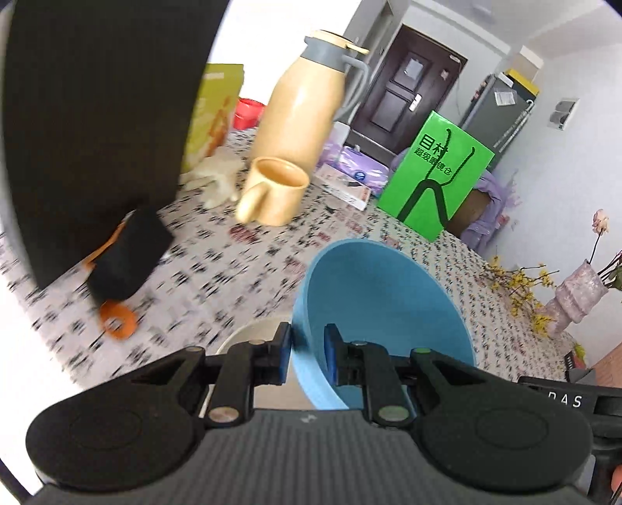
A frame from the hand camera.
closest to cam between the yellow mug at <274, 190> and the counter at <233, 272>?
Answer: The counter.
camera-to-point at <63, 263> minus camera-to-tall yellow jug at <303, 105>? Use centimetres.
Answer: -22.9cm.
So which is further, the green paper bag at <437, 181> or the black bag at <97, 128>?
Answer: The green paper bag.
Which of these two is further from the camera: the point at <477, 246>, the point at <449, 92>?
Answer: The point at <449, 92>.
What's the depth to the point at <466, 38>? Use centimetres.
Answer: 304.6cm.
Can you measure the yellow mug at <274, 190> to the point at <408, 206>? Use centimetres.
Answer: 38.1cm.
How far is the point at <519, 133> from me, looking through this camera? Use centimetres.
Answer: 225.2cm.
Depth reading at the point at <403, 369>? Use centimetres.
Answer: 9.3cm.
